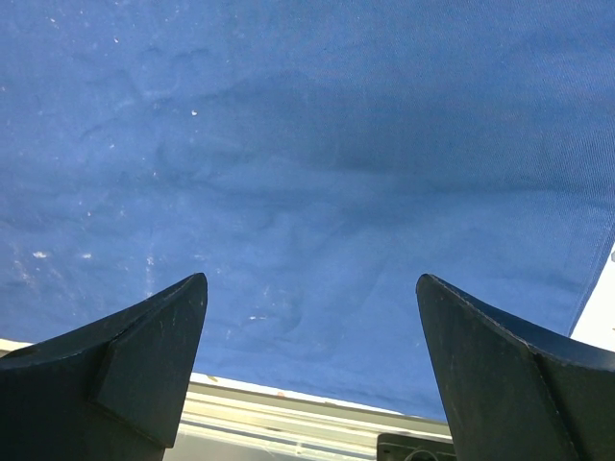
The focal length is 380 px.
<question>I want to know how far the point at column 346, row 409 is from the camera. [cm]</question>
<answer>About 35.2 cm.</answer>
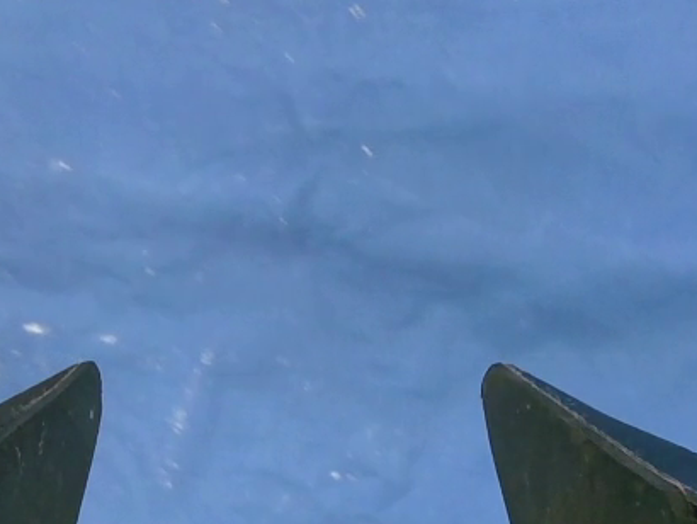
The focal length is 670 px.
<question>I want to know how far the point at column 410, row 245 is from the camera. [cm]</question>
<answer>About 29.5 cm.</answer>
